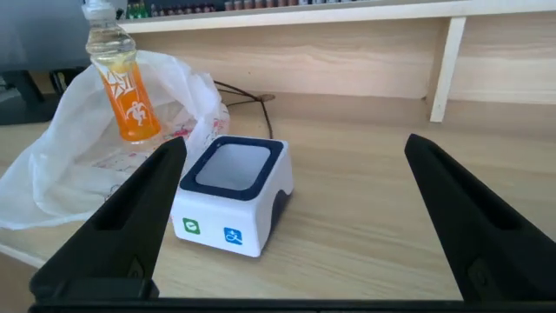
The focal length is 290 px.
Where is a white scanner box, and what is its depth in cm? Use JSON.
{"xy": [236, 185], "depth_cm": 26.7}
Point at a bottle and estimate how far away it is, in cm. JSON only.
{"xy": [110, 44], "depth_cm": 39.8}
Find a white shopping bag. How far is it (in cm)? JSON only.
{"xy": [61, 179], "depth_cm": 38.3}
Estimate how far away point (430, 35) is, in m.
0.476
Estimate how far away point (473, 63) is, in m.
0.464
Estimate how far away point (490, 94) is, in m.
0.478
